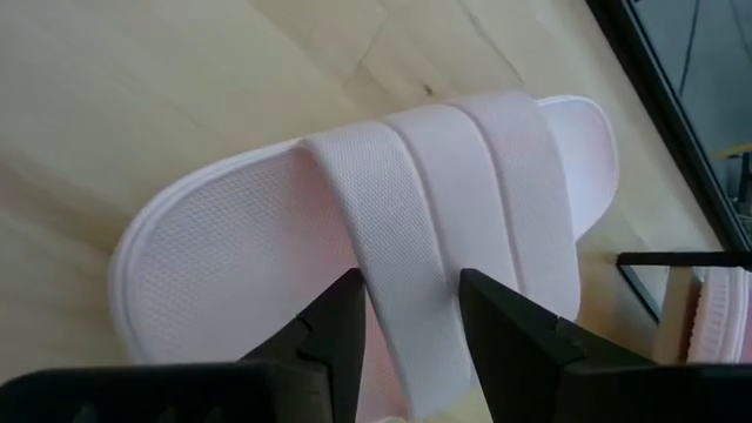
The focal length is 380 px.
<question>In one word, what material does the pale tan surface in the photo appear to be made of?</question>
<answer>Wood</answer>
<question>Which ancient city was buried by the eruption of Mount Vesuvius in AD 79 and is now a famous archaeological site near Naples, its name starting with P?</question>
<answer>Pompeii</answer>
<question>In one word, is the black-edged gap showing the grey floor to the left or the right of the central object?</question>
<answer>Right</answer>
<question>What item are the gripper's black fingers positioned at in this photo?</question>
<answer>a pale pink slide sandal</answer>
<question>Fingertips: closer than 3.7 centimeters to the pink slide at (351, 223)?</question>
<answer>yes</answer>
